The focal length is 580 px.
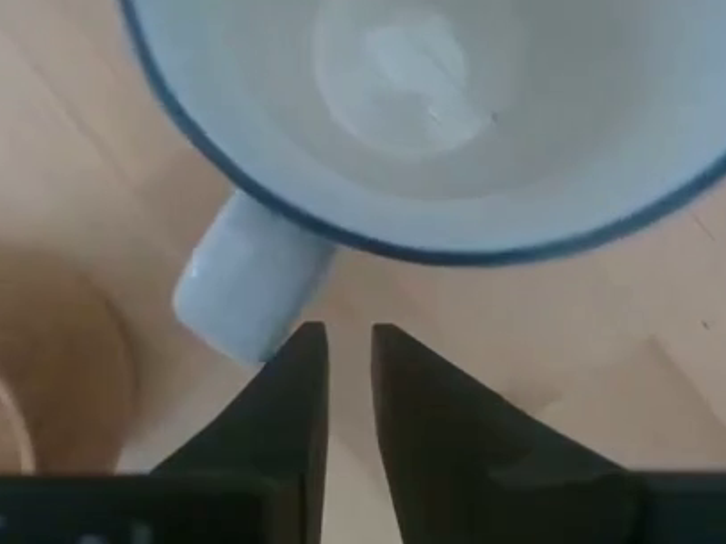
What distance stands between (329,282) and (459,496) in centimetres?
11.6

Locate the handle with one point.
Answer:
(245, 288)

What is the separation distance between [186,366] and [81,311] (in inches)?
1.51

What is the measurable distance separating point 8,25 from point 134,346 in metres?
0.11

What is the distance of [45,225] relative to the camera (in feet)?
0.59

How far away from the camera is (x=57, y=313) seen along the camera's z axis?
15.1cm

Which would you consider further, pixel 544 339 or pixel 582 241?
pixel 544 339

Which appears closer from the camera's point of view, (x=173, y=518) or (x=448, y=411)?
(x=173, y=518)

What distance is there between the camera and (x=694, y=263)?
0.17 meters

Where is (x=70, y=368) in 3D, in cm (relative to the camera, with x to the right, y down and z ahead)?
(-7.5, 2.5, 14.4)

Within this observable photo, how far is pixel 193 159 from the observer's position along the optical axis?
6.84 inches

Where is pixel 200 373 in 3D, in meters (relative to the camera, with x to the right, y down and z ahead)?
(-0.053, 0.033, 0.185)

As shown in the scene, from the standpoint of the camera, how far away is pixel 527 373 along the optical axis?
0.18 m

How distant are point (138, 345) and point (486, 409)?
142 millimetres

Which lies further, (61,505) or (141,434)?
(141,434)

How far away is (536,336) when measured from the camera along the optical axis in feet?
0.59

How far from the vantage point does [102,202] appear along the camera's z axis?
0.580 feet

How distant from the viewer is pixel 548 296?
17.7 cm
